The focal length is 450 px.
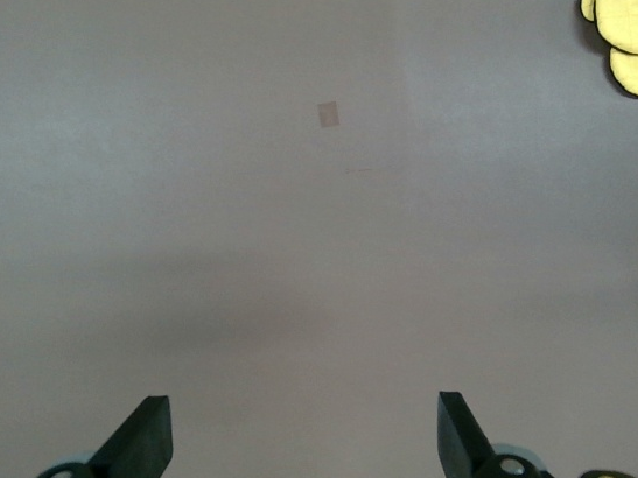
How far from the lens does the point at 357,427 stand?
2.053ft

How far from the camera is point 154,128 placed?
0.588 meters

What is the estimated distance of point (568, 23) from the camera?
53.4 centimetres

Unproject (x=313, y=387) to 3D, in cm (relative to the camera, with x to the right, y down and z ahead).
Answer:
(-0.8, 20.3, 62.2)

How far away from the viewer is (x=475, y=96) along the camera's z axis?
55.5 cm

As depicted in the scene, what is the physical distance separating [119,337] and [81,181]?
0.714ft

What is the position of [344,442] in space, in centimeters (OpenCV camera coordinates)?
(3.6, 28.3, 63.0)

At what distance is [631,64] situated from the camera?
20.46 inches

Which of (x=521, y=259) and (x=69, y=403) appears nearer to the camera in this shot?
(x=521, y=259)

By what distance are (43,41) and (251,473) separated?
0.644 m

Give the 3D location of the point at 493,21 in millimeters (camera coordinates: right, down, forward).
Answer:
(215, -268, 541)

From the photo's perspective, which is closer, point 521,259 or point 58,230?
point 521,259

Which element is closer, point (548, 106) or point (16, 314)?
point (548, 106)

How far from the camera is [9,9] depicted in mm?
580

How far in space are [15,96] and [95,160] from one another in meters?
0.131

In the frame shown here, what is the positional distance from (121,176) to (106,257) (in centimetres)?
11.1

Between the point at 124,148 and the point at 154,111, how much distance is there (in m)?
0.064

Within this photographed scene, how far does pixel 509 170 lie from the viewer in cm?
56.4

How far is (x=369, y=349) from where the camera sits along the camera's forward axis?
609 millimetres

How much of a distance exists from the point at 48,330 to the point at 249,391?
0.291 m

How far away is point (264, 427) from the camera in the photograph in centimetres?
63.5
